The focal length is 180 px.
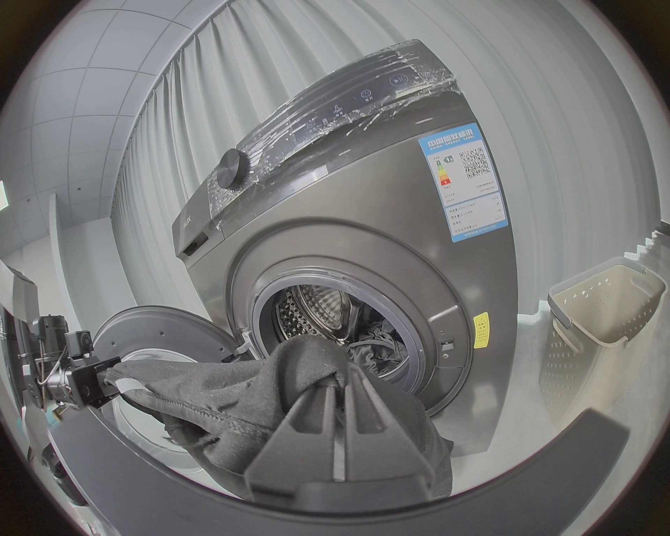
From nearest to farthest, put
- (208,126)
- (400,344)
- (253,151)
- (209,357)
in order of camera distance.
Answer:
(253,151), (209,357), (400,344), (208,126)

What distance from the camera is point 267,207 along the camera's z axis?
230mm

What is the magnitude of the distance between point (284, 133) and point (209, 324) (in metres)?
0.380

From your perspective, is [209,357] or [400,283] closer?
[400,283]

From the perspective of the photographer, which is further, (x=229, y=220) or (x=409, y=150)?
(x=229, y=220)

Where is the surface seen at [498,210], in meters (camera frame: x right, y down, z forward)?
(0.167, -0.058, 0.143)

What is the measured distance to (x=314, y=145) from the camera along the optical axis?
179 mm

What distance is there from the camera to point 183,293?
4.306 feet

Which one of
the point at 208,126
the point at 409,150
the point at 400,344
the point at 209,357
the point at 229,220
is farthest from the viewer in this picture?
the point at 208,126

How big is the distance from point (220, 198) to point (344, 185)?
20.4 cm

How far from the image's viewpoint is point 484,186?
0.141 meters

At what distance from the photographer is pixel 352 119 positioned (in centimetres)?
15.3

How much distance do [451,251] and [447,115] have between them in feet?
0.469

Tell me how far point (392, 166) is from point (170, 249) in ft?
5.985

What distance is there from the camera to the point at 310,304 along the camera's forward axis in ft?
2.168

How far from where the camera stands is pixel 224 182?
22.2cm

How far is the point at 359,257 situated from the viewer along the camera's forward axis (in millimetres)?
222

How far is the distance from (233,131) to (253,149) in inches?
34.93

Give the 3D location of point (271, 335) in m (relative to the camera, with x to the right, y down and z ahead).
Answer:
(-0.143, 0.152, 0.378)

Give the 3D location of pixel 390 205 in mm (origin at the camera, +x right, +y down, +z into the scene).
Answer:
(57, -65, 182)

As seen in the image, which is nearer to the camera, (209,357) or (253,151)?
(253,151)

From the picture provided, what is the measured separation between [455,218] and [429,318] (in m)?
0.127

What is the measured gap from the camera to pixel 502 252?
15.4cm
